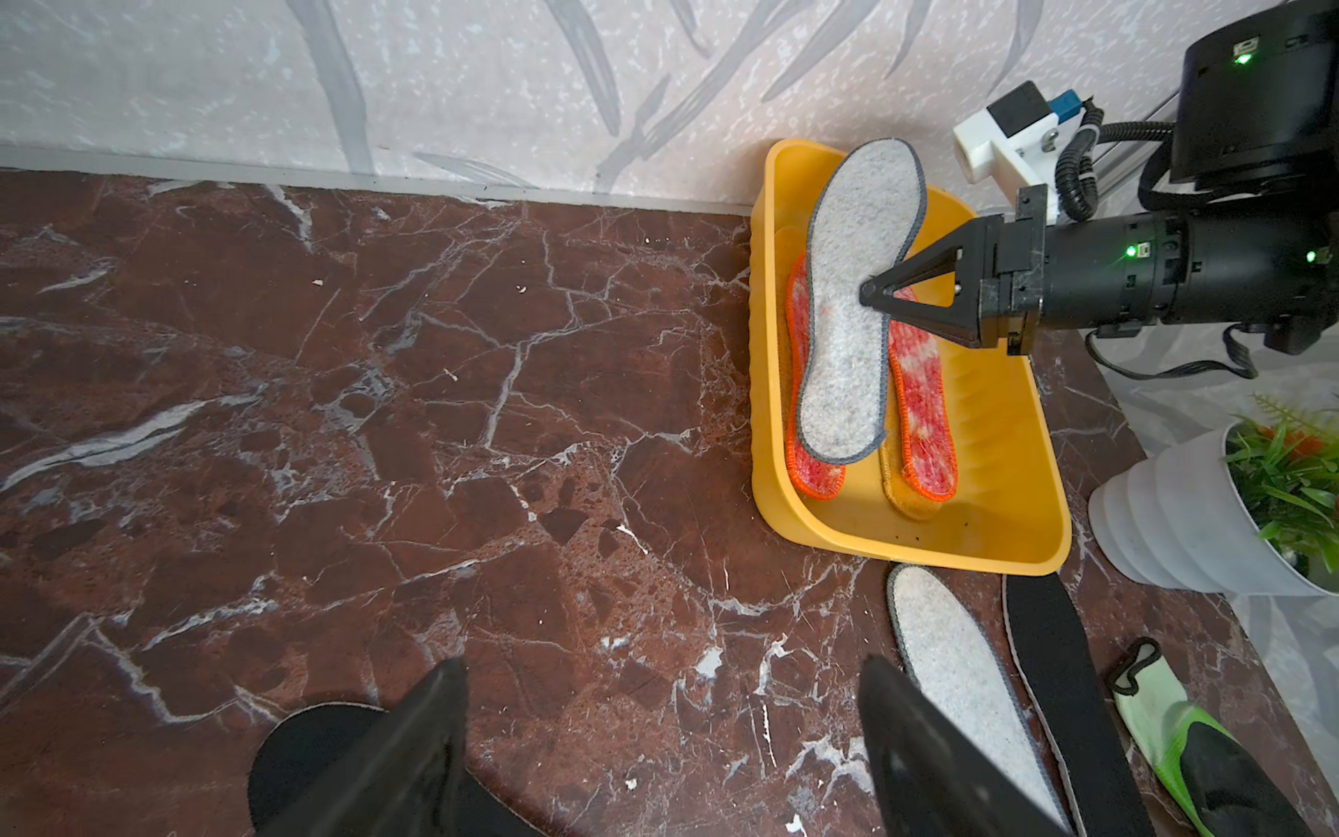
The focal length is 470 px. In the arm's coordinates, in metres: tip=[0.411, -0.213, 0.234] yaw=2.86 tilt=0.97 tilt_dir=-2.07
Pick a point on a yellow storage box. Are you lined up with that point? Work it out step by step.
Yellow storage box: pixel (1001, 527)
Spot straight below the gripper: (559, 674)
Gap right in the picture ≈ 0.348 m
Gap up in the picture ≈ 0.101 m
Picture right, in the arm's axes = (cos(yaw), sin(yaw)) = (cos(2.86), sin(2.86)) = (-0.961, 0.278)
Picture up, in the arm's axes = (-sin(yaw), cos(yaw)) = (-0.278, -0.961)
Move = gap right × picture right + gap up × picture up = 0.348 × (-0.961, 0.278) + 0.101 × (-0.278, -0.961) = (-0.363, 0.000) m
Target = tip + move = (0.411, -0.213) + (-0.363, 0.000) = (0.048, -0.213) m
Length of the move = √((-0.363)² + 0.000²) = 0.363 m
Lined up (within 0.02 m)? 0.363 ≥ 0.02, so no
